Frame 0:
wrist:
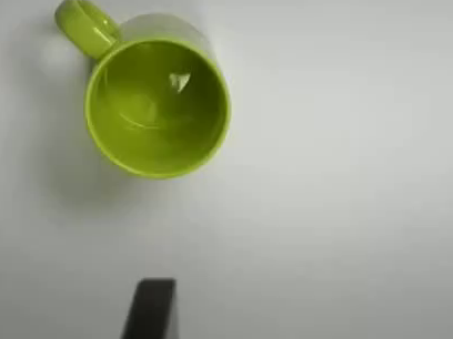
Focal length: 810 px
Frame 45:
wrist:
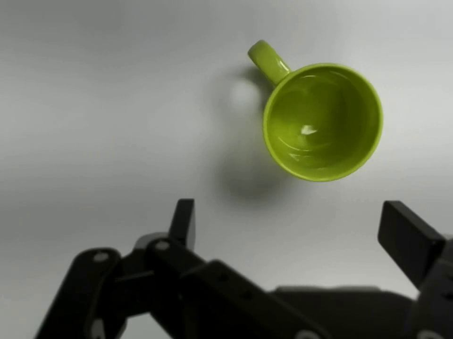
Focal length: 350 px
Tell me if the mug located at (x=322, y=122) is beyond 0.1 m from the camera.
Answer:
yes
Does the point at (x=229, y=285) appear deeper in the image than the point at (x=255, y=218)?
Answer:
no
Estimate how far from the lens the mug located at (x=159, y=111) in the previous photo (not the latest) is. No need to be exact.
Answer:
0.57 m
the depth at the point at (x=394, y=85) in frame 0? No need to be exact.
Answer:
0.59 m
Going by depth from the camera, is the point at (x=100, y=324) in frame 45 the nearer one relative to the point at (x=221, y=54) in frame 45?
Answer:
yes
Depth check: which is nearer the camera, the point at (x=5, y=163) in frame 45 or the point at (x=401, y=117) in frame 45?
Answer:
the point at (x=401, y=117) in frame 45
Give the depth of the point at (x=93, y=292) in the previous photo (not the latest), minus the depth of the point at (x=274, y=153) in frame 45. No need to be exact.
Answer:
0.35 m
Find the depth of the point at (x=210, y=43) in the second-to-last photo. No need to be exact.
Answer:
0.56 m
